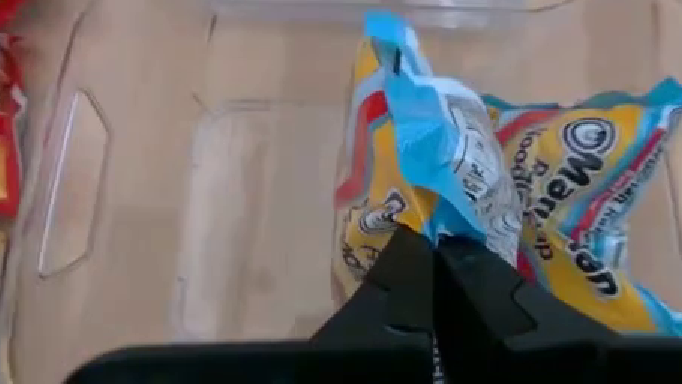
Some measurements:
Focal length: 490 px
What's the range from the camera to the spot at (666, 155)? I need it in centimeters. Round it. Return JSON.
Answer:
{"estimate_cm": 27}
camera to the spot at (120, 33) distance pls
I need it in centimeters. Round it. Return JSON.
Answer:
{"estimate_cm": 32}
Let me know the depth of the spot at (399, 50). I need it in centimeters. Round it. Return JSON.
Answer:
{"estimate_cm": 13}
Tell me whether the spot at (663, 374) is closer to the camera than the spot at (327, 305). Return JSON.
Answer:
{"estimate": true}
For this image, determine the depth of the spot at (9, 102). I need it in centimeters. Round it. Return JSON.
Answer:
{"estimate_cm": 29}
